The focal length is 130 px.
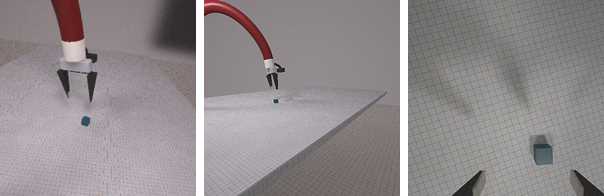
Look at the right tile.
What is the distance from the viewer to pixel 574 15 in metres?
0.189

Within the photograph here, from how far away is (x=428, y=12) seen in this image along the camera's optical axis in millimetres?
199

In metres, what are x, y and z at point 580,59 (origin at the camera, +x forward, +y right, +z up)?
(0.181, 0.108, 0.054)

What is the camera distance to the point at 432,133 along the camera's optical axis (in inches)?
7.16

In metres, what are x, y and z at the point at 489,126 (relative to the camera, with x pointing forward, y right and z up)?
(0.178, -0.021, -0.040)

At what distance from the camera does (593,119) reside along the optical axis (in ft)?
0.559

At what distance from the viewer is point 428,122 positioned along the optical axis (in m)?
0.184

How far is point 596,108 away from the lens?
0.172 meters

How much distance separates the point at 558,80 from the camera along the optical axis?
0.590ft

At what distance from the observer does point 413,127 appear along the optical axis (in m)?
0.184

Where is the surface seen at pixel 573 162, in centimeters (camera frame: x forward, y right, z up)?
(16.5, 9.9, -9.4)

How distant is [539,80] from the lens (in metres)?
0.182
